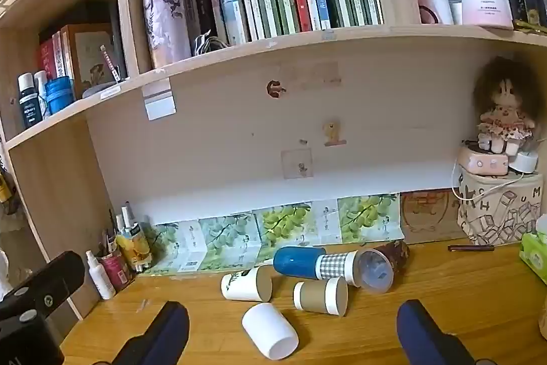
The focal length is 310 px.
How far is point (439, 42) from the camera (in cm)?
56.4
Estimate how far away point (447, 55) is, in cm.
57.4
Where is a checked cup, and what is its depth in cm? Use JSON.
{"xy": [340, 267], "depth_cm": 57.9}
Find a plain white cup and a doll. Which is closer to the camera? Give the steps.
Plain white cup: pixel (270, 331), depth ≈ 45.6 cm
Doll: pixel (506, 119), depth ≈ 53.2 cm
Depths: 45.6 < 53.2
Answer: plain white cup
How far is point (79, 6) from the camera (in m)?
0.429
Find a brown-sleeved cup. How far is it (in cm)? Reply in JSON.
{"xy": [321, 294], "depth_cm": 51.3}
